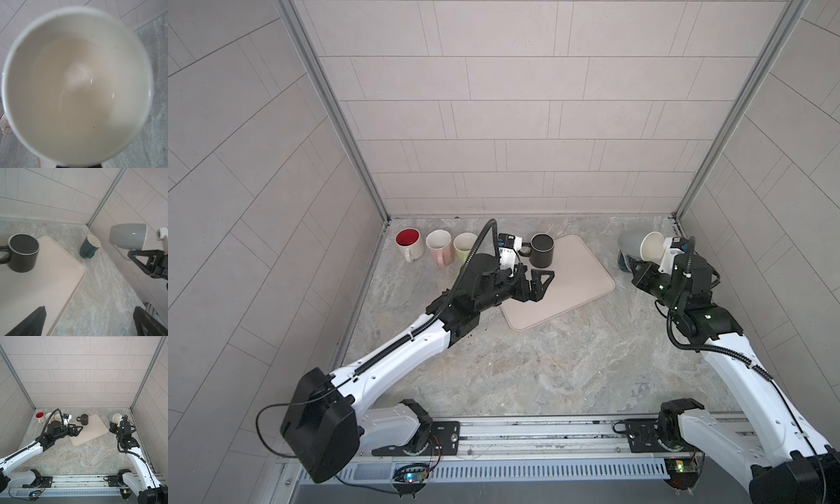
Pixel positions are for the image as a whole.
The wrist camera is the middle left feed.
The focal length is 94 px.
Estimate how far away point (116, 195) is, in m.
0.660
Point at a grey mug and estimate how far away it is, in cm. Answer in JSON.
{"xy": [128, 236], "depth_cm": 27.7}
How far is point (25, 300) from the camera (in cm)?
28.6
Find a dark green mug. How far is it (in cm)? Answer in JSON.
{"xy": [89, 247], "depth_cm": 47.1}
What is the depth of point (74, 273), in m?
0.440
